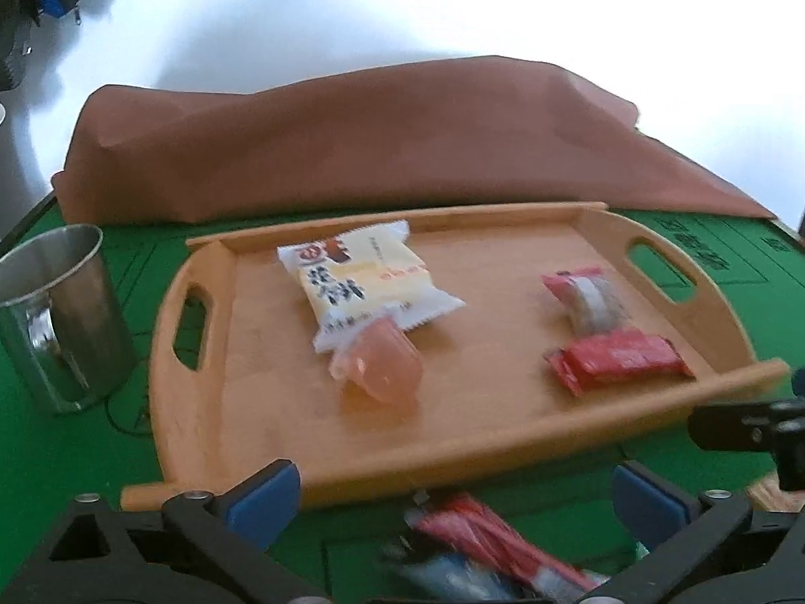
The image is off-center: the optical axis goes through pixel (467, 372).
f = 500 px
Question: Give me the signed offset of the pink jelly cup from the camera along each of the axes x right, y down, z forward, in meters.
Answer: (-0.038, 0.011, 0.245)

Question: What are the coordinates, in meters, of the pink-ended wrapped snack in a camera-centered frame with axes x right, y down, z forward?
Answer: (0.078, -0.026, 0.302)

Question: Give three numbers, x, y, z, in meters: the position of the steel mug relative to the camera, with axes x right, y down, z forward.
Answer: (-0.214, -0.015, 0.199)

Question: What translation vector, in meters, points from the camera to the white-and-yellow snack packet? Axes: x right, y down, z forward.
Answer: (-0.058, -0.036, 0.295)

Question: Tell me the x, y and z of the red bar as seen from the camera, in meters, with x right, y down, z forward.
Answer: (0.090, 0.008, 0.271)

